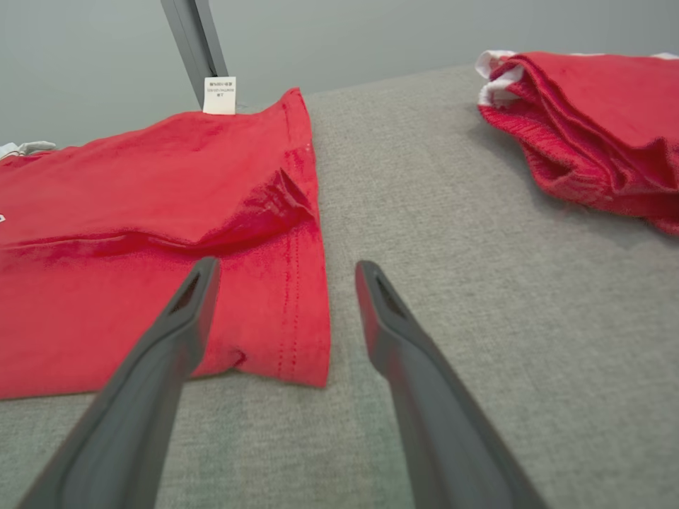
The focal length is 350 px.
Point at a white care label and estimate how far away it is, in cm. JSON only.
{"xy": [218, 85], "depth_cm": 27.5}
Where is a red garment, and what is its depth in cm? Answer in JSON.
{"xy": [10, 319], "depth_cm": 16.7}
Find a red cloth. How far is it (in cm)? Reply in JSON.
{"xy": [627, 122], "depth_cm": 14.3}
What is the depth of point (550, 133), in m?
0.174
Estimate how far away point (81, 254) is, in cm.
18.8
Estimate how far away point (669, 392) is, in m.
0.108
